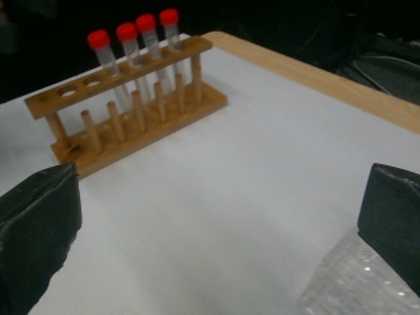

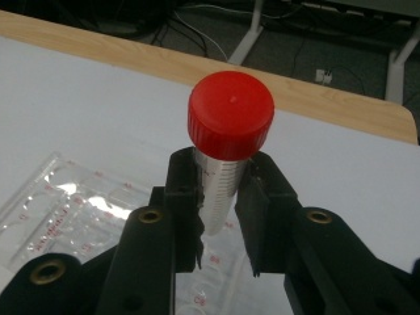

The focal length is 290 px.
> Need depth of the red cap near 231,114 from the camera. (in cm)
approx. 5.9 centimeters
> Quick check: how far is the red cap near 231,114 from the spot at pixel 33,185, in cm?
approx. 18.3 centimeters
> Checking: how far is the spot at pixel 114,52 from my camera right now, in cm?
approx. 44.7 centimeters
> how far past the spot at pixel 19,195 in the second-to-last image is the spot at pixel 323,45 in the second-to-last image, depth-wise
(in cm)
approx. 143.0 centimeters
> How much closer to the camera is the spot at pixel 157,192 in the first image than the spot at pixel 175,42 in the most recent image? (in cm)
126.7 centimeters
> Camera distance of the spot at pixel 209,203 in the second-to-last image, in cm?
approx. 30.1 centimeters
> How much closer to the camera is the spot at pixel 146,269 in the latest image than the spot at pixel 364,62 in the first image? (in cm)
170.4 centimeters
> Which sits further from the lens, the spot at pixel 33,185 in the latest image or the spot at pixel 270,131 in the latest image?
the spot at pixel 270,131 in the latest image
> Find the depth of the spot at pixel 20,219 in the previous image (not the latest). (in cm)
approx. 5.7 centimeters
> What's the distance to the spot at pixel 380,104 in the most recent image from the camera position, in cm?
approx. 40.0 centimeters
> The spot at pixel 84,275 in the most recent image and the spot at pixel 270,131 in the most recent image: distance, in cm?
approx. 29.1 centimeters
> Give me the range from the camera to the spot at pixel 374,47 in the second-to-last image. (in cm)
approx. 183.8 centimeters
